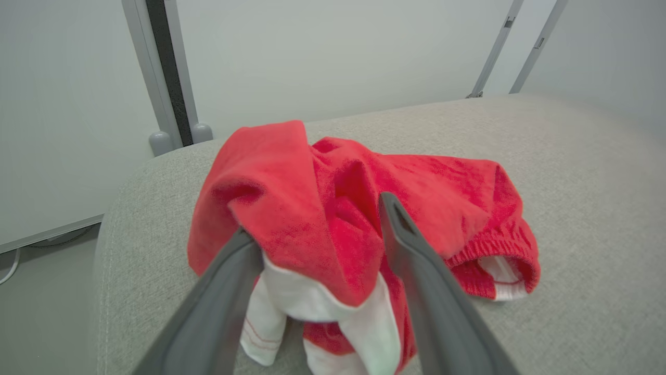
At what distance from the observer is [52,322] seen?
428 millimetres

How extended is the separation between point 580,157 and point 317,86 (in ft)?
1.719

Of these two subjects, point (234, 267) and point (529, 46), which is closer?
point (234, 267)

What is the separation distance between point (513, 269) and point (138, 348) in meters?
0.236

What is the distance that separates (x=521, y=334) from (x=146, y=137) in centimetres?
62.0

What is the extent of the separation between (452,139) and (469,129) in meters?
0.058

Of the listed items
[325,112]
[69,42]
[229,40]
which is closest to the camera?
[69,42]

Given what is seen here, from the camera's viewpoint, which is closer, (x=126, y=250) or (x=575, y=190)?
(x=126, y=250)

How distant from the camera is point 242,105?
22.22 inches

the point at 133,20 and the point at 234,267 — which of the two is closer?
the point at 234,267

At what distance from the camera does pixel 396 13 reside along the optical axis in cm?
60.8

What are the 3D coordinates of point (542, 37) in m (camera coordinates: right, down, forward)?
(0.678, -0.476, 0.772)

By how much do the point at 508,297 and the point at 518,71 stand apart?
1006 mm

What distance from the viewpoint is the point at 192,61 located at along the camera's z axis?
1.510ft

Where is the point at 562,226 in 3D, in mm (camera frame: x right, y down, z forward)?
(211, 37, 223)

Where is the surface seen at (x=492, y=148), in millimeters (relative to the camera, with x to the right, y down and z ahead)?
(209, -49, 324)

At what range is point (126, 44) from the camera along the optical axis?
1.281 ft

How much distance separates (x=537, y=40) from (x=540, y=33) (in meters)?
0.020

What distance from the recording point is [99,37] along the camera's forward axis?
1.201ft

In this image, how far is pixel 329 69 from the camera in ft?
2.021

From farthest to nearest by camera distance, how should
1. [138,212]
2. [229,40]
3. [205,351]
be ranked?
[229,40] > [138,212] > [205,351]

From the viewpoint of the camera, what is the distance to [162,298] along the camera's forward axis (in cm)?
15.9

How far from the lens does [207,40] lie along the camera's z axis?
0.451m
